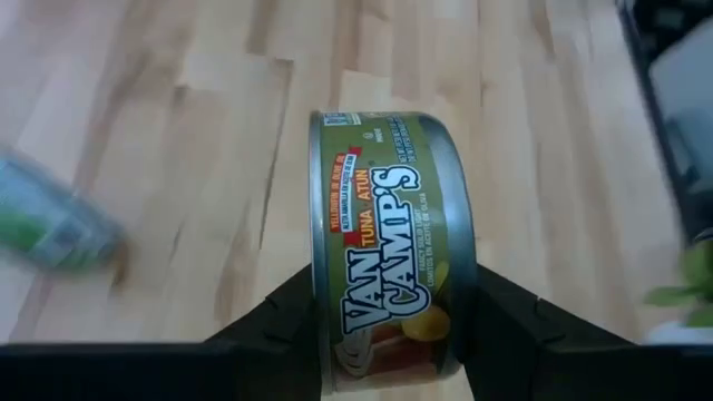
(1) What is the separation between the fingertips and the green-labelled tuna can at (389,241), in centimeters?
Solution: About 3.3 cm.
